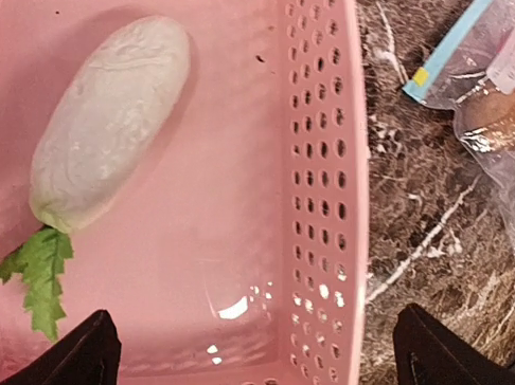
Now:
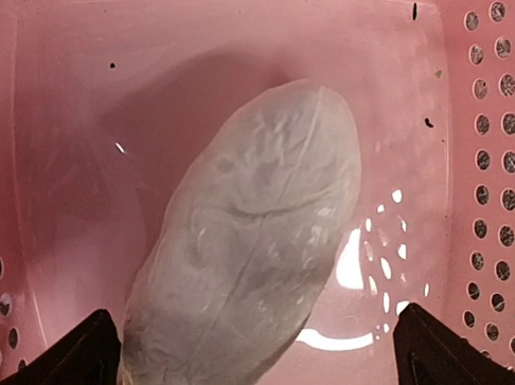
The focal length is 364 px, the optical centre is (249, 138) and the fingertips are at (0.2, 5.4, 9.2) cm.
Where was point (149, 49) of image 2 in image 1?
[80, 4]
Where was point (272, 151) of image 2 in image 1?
[129, 41]
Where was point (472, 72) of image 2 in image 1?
[288, 22]
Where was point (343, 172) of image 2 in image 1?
[166, 53]
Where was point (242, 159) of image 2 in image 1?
[113, 44]
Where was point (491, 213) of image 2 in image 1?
[299, 112]
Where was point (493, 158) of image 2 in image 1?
[298, 73]
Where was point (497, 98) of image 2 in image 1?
[299, 33]
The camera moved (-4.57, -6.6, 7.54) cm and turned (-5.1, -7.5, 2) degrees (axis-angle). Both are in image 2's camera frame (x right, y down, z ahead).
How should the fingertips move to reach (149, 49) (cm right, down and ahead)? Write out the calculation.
In image 1: (80, 4)
Lens distortion: too large to triangulate
Depth by eye ≈ 13.1 cm
Right of the camera ≈ -3.7 cm
Down from the camera ≈ -3.4 cm
From the fingertips = (right, down, depth) − fingertips = (-3.7, -3.4, 13.1) − (0.2, 5.4, 9.2) = (-3.9, -8.8, 3.9) cm
Between the fingers? no
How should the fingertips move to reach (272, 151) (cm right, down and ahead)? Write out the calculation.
In image 1: (129, 41)
Lens distortion: small
Without the rotation = (129, 41) rotated by (5.1, 7.5, -2) degrees = (174, 13)
Parallax in y = 13 − 151 = -138 px
Pixels from centre = 13 − 138 = -125 px
Depth = (focal length × move down − pixels from centre × move ahead) ÷ parallax = (364 × (-6.6) − (-125) × 7.54) ÷ (-138) = (-2402.4 − (-942.5)) ÷ (-138) = -1459.9 ÷ (-138) = 10.6 cm
Right of the camera = (x − centre x) × depth ÷ focal length = (272 − 249) × 10.6 ÷ 364 = 0.7 cm
Down from the camera = (y − centre y) × depth ÷ focal length = (151 − 138) × 10.6 ÷ 364 = 0.4 cm
From the fingertips = (right, down, depth) − fingertips = (0.7, 0.4, 10.6) − (0.2, 5.4, 9.2) = (0.5, -5.0, 1.4) cm
Between the fingers? no
